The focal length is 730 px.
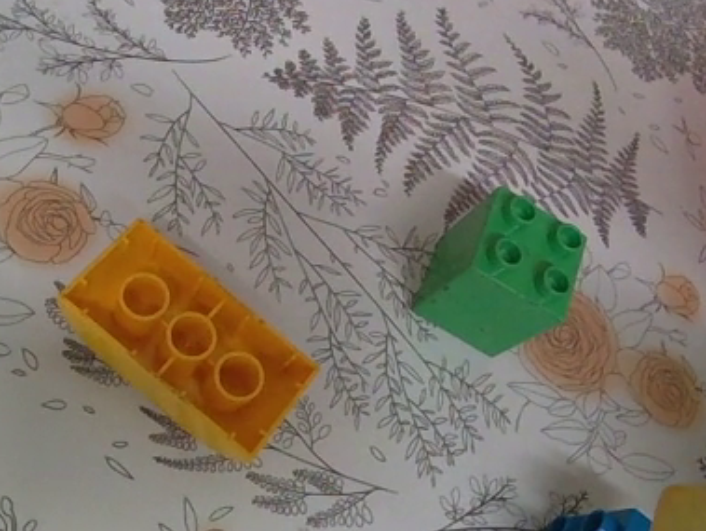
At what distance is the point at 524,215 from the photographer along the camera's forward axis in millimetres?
220

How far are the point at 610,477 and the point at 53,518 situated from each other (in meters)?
0.172

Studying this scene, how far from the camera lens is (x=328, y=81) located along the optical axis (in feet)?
0.869

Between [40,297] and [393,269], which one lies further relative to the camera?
[393,269]

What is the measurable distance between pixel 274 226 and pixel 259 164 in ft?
0.075

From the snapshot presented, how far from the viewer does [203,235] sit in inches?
8.74

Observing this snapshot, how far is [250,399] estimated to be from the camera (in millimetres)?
184

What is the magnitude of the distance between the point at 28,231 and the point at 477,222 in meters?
0.132

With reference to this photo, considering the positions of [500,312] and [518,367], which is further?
[518,367]

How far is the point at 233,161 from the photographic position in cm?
23.7

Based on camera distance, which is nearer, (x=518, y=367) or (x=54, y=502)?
(x=54, y=502)

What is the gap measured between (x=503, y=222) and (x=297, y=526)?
104mm

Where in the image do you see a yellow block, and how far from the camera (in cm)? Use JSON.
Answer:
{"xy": [189, 343], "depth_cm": 19.2}

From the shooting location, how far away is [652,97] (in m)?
0.327

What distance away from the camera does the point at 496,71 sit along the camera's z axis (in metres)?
0.299

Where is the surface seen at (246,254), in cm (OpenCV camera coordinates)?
(-3.3, -0.4, 22.5)

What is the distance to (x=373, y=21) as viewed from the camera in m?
0.285

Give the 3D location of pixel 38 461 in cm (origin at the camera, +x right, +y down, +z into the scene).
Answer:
(-8.1, 5.1, 17.9)
